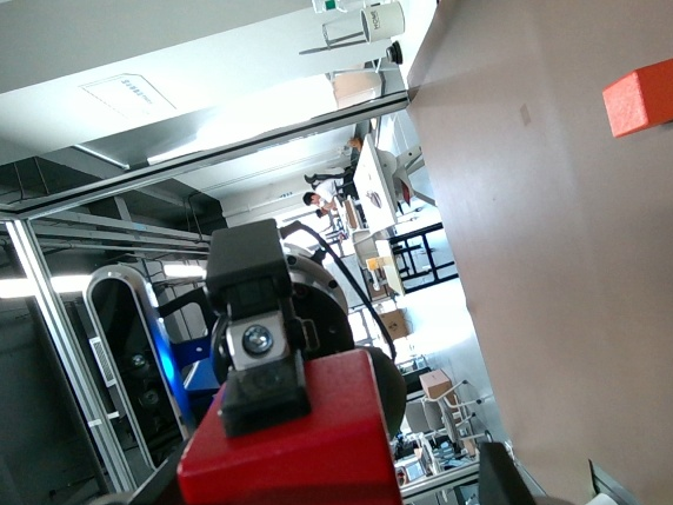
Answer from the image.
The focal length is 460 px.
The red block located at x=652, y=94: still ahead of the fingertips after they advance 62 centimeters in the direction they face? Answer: no
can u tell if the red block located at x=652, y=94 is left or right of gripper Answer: right
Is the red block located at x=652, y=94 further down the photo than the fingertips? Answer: no
